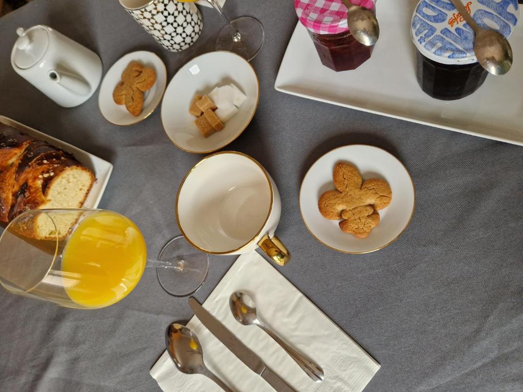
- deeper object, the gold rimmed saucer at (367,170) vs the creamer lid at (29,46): The creamer lid
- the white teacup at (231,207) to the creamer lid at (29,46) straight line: 29.9 cm
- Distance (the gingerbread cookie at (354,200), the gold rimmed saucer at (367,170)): 3.6 cm
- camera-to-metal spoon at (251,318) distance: 56.7 cm
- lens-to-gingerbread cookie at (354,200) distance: 53.6 cm
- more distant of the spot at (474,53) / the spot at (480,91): The spot at (480,91)
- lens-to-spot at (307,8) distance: 52.1 cm
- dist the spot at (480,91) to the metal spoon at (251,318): 31.2 cm
